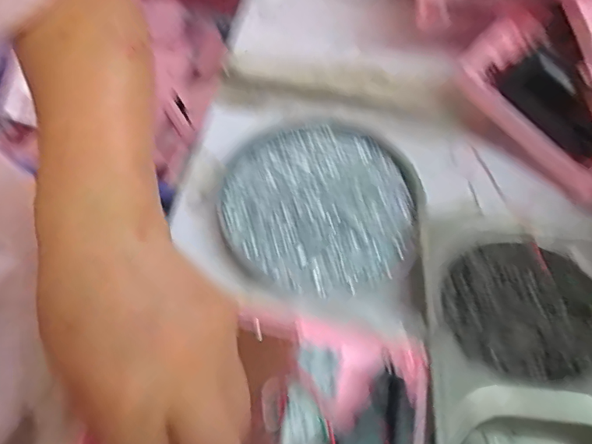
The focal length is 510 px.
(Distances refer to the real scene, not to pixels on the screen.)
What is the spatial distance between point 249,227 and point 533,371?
18.5cm

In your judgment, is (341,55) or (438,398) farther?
(341,55)

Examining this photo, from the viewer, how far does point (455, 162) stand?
15.06 inches

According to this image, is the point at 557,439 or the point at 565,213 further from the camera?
the point at 565,213

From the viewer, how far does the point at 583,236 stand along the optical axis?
1.065ft

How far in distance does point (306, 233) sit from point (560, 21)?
0.804 feet

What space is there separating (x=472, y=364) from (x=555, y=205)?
147 millimetres

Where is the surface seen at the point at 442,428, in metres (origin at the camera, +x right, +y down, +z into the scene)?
(0.074, 0.105, 0.260)

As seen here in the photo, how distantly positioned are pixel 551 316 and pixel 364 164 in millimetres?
151

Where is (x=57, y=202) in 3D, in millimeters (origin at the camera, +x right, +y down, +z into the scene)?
(-107, -9, 222)

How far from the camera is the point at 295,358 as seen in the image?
26.7cm

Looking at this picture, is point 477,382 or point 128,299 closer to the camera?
point 128,299

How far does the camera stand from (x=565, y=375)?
10.84 inches

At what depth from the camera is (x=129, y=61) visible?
0.941 feet

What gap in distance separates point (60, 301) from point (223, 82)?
25.1 centimetres

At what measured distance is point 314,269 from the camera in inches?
12.44

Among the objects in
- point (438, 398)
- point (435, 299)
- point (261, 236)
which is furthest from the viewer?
point (261, 236)

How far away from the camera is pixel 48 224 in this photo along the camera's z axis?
0.725 ft

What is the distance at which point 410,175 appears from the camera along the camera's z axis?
0.358 m

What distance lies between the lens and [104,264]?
20.6 centimetres

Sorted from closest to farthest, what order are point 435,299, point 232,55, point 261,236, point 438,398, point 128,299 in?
point 128,299
point 438,398
point 435,299
point 261,236
point 232,55

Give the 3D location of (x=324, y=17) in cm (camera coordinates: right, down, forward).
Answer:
(2.5, -18.4, 45.7)

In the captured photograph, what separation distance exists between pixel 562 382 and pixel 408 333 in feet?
0.272
